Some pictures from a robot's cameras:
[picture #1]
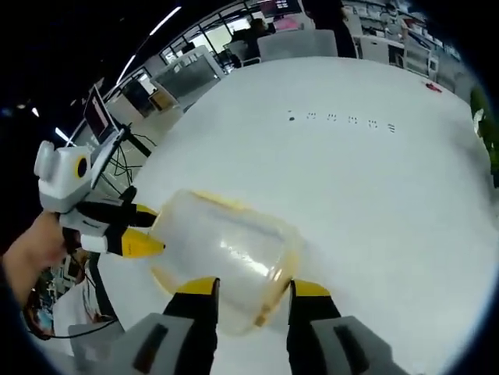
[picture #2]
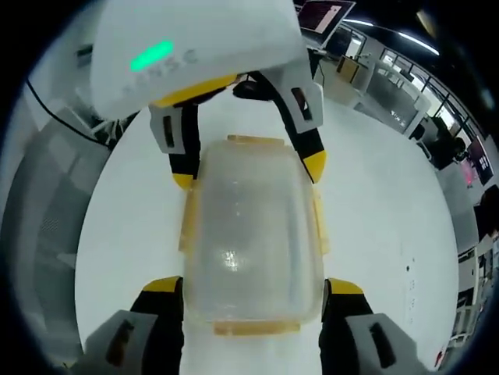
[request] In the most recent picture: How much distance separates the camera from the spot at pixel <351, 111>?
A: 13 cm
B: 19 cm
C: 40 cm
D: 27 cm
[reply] C: 40 cm
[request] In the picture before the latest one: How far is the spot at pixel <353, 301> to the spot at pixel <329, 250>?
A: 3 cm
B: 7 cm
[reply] B: 7 cm
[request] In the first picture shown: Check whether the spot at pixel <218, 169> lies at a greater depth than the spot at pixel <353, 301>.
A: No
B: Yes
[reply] B: Yes
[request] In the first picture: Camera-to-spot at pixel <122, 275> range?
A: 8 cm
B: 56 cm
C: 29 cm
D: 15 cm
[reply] C: 29 cm
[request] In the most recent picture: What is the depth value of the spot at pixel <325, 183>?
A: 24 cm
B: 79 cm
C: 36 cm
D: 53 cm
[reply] A: 24 cm
